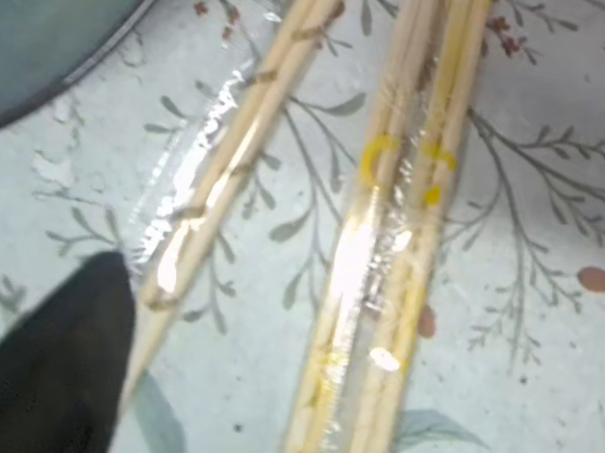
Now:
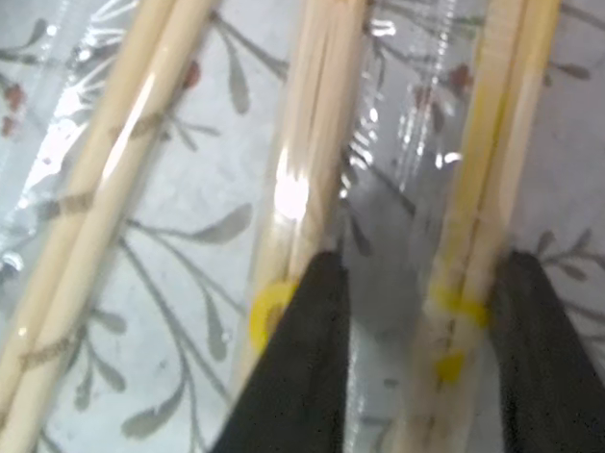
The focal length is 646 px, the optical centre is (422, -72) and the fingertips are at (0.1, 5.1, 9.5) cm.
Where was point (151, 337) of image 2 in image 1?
[295, 174]
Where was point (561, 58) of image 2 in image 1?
[561, 16]
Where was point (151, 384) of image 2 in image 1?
[291, 206]
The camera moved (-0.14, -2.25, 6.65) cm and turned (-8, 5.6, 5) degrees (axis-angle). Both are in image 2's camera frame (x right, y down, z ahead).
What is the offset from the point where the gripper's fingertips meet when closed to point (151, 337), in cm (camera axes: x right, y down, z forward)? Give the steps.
Same point in image 1: (295, 174)
Lens distortion: small
Without the rotation = (295, 174) rotated by (8, -5.6, -5) degrees = (253, 92)
Parallax in y = 92 - 337 = -245 px
Pixels from centre = 92 - (-72) = 164 px
Depth = (focal length * move down - pixels from centre * move ahead) / parallax = (646 * (-2.25) - 164 * 6.65) / (-245) = (-1453.5 - 1090.6) / (-245) = -2544.1 / (-245) = 10.4 cm
Right of the camera ≈ -4.4 cm
Down from the camera ≈ 6.2 cm
Offset = (right, down, depth) - fingertips = (-4.4, 6.2, 10.4) - (0.1, 5.1, 9.5) = (-4.5, 1.1, 0.9) cm
Between the fingers? maybe
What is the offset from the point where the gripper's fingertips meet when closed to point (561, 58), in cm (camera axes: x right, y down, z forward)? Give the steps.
Same point in image 1: (561, 16)
Lens distortion: small
Without the rotation = (561, 16) rotated by (8, -5.6, -5) degrees = (498, -85)
Parallax in y = -85 - 58 = -143 px
Pixels from centre = -85 - (-72) = -13 px
Depth = (focal length * move down - pixels from centre * move ahead) / parallax = (646 * (-2.25) - (-13) * 6.65) / (-143) = (-1453.5 - (-86.45)) / (-143) = -1367.05 / (-143) = 9.6 cm
Right of the camera = (x - centre x) * depth / focal length = (561 - 422) * 9.6 / 646 = 2.1 cm
Down from the camera = (y - centre y) * depth / focal length = (58 - (-72)) * 9.6 / 646 = 1.9 cm
Offset = (right, down, depth) - fingertips = (2.1, 1.9, 9.6) - (0.1, 5.1, 9.5) = (2.0, -3.2, 0.1) cm
Between the fingers? no
